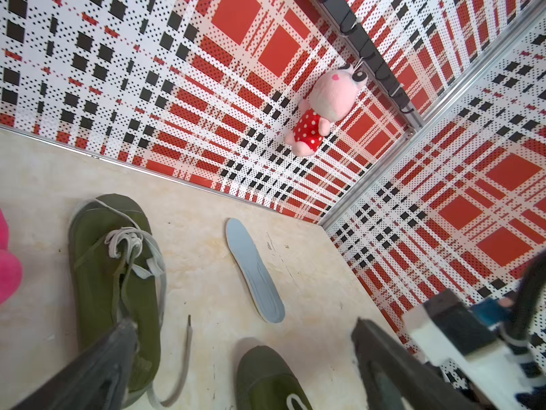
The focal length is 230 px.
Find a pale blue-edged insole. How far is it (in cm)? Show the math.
Location: (268, 302)
Edge pixels: (230, 218), (277, 322)
Apparent span = √((277 − 230)² + (322 − 218)²) = 114 px
Actual span ≈ 23.2 cm
Depth = focal length × actual span ÷ apparent span = 230 × 23.2 ÷ 114 = 46.8 cm
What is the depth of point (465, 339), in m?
0.159
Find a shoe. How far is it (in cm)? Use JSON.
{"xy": [268, 389], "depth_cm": 28.4}
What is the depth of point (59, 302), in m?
0.255
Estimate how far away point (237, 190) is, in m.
0.714
